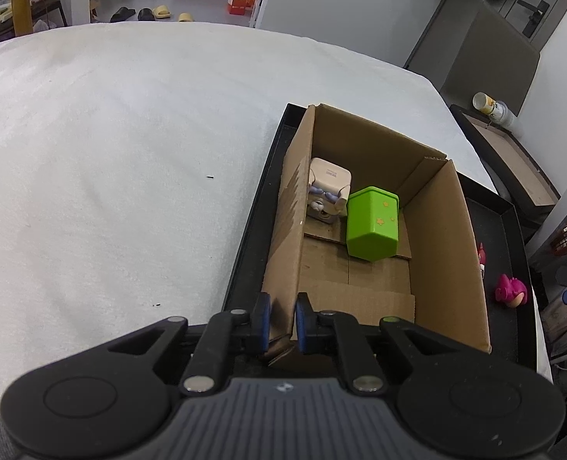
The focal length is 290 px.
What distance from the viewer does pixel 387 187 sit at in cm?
27.8

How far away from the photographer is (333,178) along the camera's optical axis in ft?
0.81

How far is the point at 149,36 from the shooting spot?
0.43 m

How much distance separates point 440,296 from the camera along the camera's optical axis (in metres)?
0.21

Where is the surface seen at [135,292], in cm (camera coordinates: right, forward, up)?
(-11.5, 19.9, -4.8)

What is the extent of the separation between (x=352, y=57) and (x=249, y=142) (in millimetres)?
432

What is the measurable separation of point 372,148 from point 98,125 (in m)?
0.31

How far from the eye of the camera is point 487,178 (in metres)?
0.45

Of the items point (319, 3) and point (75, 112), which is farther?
point (319, 3)

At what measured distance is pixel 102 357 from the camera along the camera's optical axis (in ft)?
0.20

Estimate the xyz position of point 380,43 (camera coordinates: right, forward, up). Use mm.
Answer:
(561, 1345, 1077)

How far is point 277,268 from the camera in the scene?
0.572 feet

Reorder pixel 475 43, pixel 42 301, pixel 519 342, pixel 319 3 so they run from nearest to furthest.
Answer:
pixel 42 301 < pixel 519 342 < pixel 475 43 < pixel 319 3

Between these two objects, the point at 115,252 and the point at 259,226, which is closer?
the point at 115,252

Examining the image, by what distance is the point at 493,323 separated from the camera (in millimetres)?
281

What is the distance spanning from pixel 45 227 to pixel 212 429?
261mm

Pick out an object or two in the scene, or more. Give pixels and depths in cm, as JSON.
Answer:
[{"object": "green tin", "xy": [372, 223], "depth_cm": 22.7}, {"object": "cardboard box", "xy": [442, 219], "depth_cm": 23.1}]

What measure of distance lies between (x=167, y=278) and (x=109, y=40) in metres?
0.53
